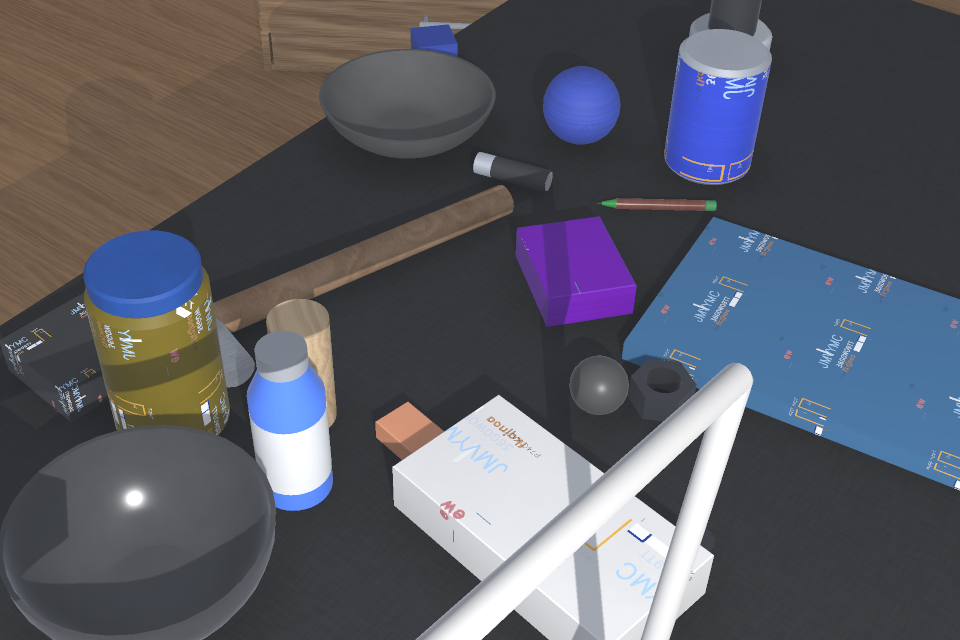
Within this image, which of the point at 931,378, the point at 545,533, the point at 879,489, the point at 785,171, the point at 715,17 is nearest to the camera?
the point at 545,533

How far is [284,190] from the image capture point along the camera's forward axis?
102.7cm

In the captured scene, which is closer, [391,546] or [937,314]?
[391,546]

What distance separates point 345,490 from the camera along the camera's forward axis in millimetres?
789

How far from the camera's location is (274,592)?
730mm

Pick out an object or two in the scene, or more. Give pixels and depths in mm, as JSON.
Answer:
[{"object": "box", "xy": [574, 271], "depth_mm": 912}, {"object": "ball", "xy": [599, 385], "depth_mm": 816}]

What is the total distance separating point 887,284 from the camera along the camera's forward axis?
0.928 m

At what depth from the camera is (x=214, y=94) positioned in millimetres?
2461

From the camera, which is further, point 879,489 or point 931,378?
point 931,378

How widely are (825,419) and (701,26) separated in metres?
0.495

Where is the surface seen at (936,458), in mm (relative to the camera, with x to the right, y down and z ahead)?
(294, 89, 798)

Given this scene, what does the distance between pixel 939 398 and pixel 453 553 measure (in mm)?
350

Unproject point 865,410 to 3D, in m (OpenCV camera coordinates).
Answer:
(0.258, 0.060, 0.829)

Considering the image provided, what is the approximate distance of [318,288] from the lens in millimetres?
913

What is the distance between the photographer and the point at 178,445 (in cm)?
75.0

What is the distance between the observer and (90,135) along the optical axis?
234.4 centimetres

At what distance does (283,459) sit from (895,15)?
0.860m

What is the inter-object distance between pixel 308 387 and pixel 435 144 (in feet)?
1.162
